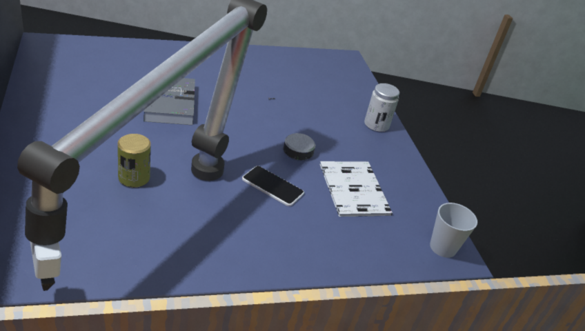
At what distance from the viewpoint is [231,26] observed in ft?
4.113

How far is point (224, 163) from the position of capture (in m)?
1.484

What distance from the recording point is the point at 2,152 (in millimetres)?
1427

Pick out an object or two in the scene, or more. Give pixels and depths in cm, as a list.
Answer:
- book (354, 189): 152.6 cm
- jar (381, 107): 171.8 cm
- can (134, 160): 135.2 cm

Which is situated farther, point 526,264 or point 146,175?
point 526,264

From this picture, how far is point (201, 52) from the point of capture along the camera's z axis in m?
1.181

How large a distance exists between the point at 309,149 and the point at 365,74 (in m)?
0.574

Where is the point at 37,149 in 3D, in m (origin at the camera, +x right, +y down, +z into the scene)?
(-0.395, -0.024, 0.919)

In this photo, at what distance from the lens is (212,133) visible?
140.8 cm

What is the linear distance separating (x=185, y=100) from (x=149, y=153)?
0.339 metres

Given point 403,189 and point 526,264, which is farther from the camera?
point 526,264

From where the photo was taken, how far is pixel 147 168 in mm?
1396

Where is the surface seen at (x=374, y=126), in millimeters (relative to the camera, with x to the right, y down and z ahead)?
(245, -116, 1759)

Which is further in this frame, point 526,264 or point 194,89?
point 526,264

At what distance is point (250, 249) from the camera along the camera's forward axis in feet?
4.312

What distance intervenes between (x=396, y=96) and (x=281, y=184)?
1.512 ft

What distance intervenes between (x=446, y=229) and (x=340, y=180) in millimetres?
321

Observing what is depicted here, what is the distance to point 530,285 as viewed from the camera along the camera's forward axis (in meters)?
0.957
